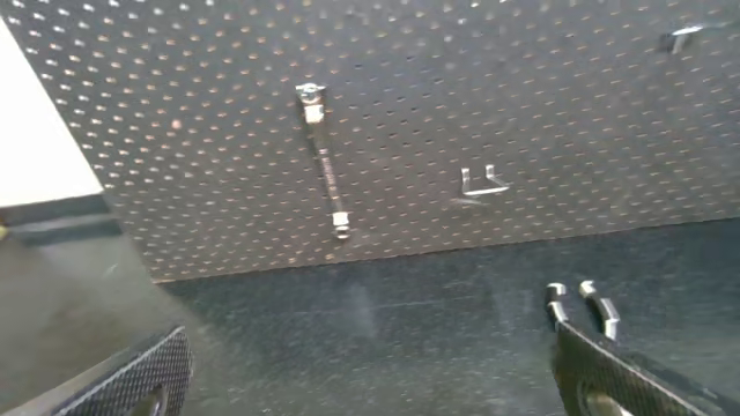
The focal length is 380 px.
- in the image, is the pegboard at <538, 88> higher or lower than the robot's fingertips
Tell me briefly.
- The pegboard at <538, 88> is higher in the image.
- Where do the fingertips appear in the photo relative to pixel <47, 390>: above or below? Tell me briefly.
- In the photo, the fingertips are above pixel <47, 390>.
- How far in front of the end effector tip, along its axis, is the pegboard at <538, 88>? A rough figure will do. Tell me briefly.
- Estimated 13 inches.
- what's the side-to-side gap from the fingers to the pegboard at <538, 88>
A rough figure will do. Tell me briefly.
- About 6 inches right, I think.
